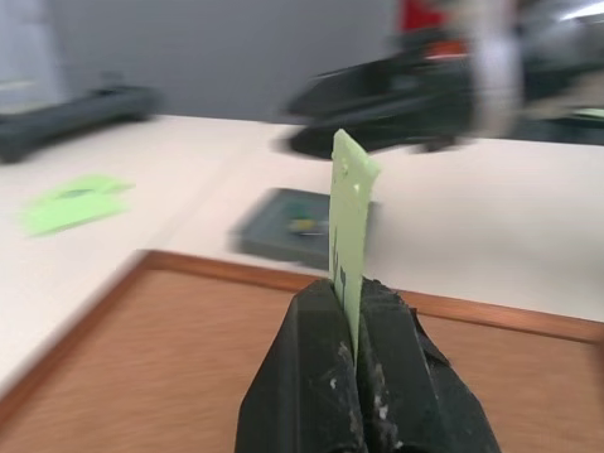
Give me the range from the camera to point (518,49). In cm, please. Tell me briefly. Measured from the camera, point (518,49) is 25.1 centimeters away.
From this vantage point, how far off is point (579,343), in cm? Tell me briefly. Relative to the camera, point (579,343) sits at a depth of 25.9 centimeters.
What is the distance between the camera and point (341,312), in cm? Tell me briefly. The z-distance from the camera to point (341,312) is 7.6 centimeters.
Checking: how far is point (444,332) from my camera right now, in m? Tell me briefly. The estimated depth of point (444,332) from the camera is 0.267 meters.
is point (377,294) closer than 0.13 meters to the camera Yes
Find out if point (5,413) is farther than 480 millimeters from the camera No
